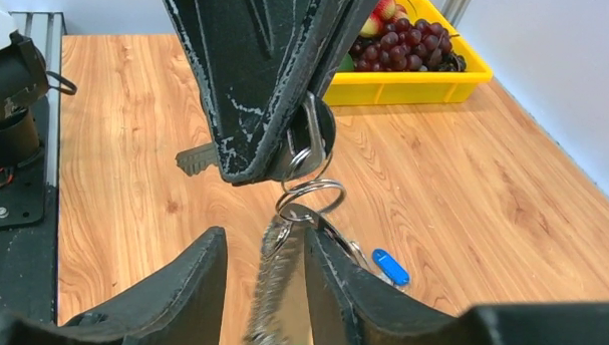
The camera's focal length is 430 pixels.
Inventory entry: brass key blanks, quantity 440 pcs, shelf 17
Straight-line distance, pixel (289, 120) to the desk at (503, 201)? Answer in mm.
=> 542
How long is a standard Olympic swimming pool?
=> 50 metres
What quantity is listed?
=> 440 pcs
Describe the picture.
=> Keys on metal rings hang from a scuffed black part above a wooden tabletop, with black gripper fingers in front and a yellow bin of fruit behind.
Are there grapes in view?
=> Yes, dark red ones.
